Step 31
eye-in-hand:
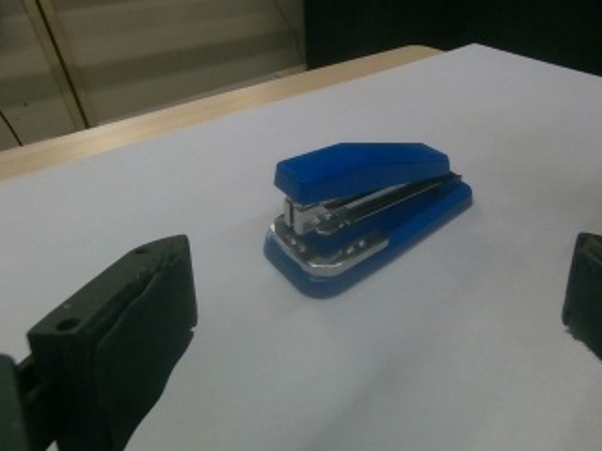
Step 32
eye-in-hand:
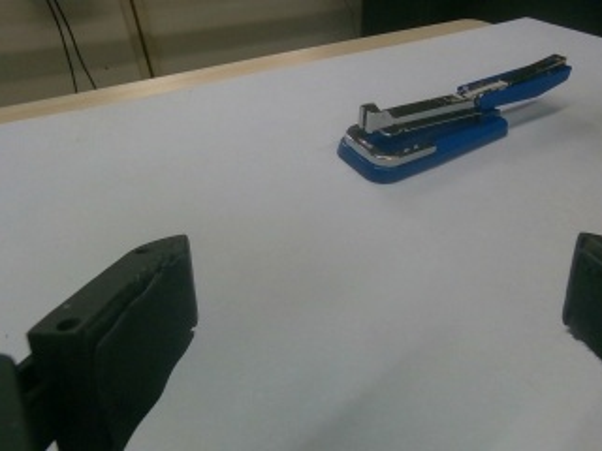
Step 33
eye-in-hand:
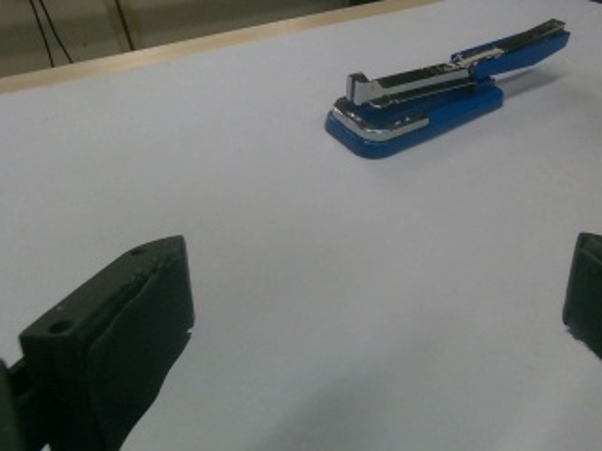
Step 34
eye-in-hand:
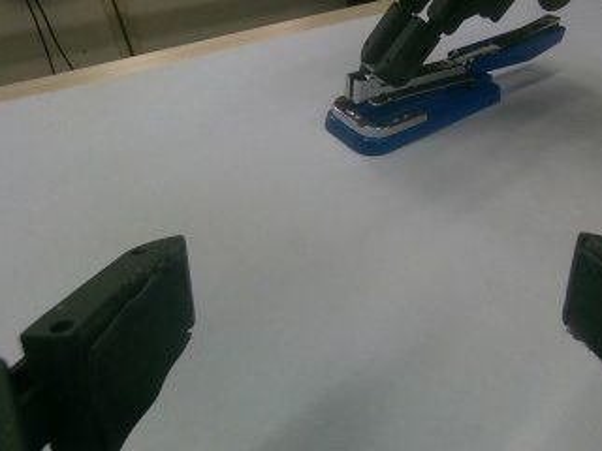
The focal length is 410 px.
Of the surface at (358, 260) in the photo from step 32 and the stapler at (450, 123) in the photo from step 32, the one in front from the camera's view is the surface at (358, 260) in the photo from step 32.
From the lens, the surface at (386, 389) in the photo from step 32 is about 0.16 m away.
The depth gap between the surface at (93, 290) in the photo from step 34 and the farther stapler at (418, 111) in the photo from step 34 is 0.19 m.
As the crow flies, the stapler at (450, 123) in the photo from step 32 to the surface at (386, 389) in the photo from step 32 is 0.20 m.
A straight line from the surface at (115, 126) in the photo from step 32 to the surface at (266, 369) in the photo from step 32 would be 0.25 m long.
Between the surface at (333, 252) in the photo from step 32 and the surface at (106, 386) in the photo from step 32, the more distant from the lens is the surface at (333, 252) in the photo from step 32.
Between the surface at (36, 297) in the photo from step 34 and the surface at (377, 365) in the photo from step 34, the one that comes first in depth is the surface at (377, 365) in the photo from step 34.
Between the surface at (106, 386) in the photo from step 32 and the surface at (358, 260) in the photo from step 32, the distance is 0.16 m.
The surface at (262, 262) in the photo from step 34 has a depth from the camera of 0.20 m.
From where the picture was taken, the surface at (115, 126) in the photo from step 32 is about 0.33 m away.
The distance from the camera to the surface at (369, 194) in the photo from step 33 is 0.23 m.
